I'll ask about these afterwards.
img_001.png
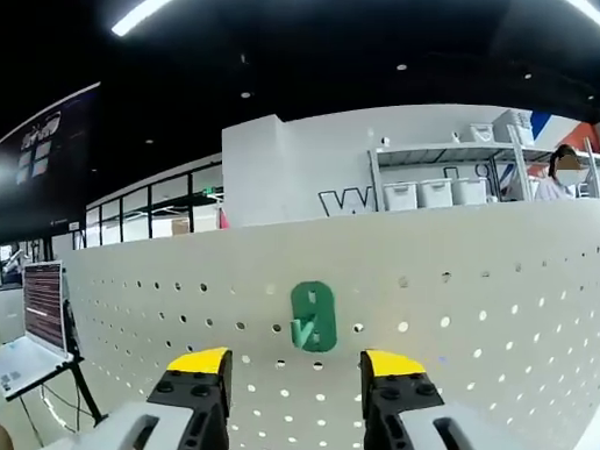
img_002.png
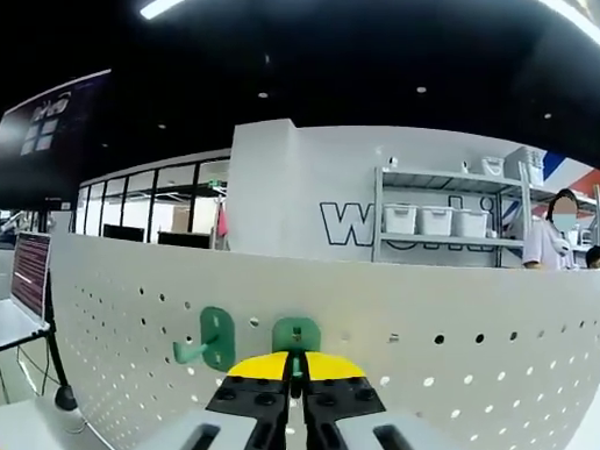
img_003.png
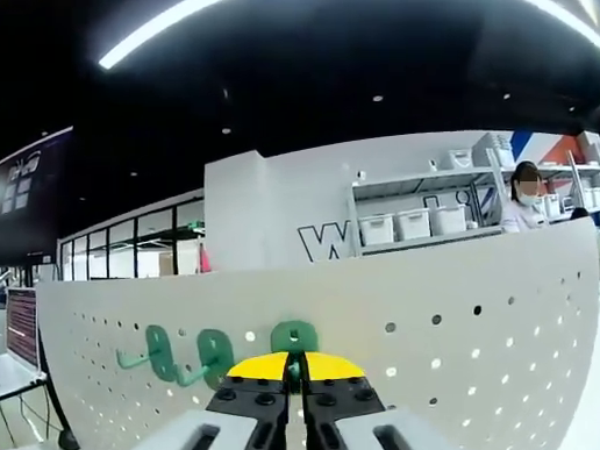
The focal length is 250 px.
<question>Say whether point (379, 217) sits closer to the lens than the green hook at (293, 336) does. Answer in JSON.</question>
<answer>{"value": false}</answer>
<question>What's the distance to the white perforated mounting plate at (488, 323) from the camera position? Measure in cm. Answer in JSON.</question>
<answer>{"value_cm": 10.0}</answer>
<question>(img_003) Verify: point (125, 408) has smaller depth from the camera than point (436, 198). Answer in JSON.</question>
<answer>{"value": true}</answer>
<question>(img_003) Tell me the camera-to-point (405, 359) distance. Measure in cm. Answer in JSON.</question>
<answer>{"value_cm": 10.8}</answer>
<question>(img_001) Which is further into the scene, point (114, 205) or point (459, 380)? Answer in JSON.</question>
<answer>{"value": "point (114, 205)"}</answer>
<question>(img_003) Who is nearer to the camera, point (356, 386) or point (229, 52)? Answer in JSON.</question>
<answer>{"value": "point (356, 386)"}</answer>
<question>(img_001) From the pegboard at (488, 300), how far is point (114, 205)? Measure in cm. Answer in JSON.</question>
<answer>{"value_cm": 583.5}</answer>
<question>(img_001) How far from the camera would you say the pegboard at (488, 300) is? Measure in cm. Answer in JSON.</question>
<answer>{"value_cm": 10.8}</answer>
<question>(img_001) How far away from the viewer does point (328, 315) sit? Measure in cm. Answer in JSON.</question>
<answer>{"value_cm": 13.3}</answer>
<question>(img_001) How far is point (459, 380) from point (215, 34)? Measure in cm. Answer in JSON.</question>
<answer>{"value_cm": 232.2}</answer>
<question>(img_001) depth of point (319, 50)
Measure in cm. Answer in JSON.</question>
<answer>{"value_cm": 181.8}</answer>
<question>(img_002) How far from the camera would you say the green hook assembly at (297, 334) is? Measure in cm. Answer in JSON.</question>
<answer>{"value_cm": 11.8}</answer>
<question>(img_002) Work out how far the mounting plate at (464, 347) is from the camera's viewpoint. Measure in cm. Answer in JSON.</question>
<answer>{"value_cm": 9.9}</answer>
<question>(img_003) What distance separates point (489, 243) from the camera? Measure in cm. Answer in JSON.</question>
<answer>{"value_cm": 10.8}</answer>
